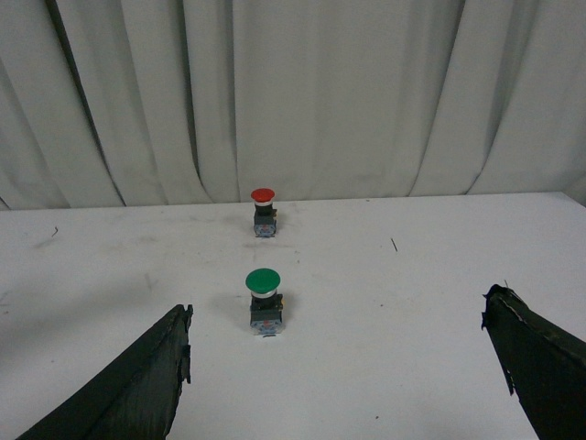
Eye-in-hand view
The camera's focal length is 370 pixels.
How far must I push the gripper forward so the fingertips line up with the green button in cm? No need to be exact.
Answer: 24 centimetres
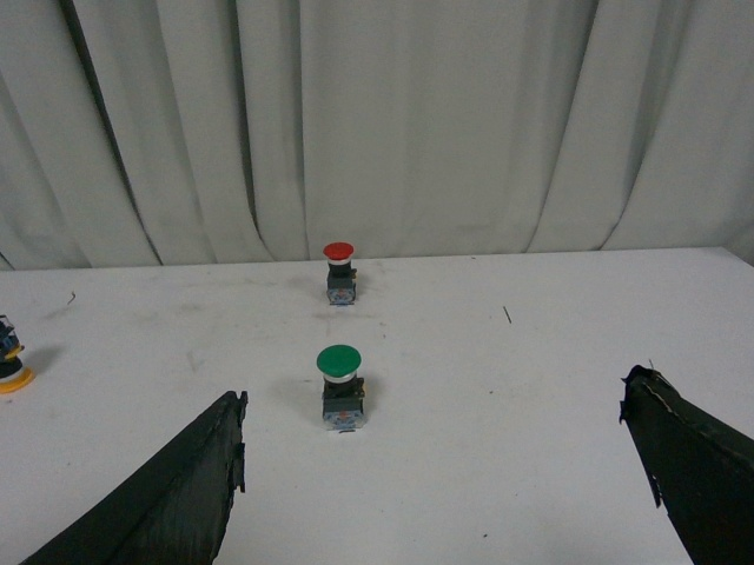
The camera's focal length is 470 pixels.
How far must I push the gripper forward so the fingertips line up with the green button in cm? No need to be exact.
Answer: 24 centimetres
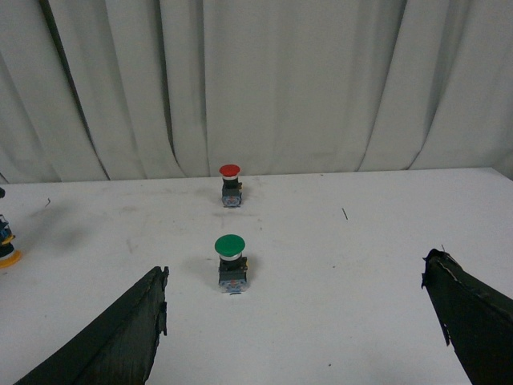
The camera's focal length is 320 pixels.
How far must I push the gripper forward so the fingertips line up with the green button in cm? No need to be exact.
Answer: 24 centimetres
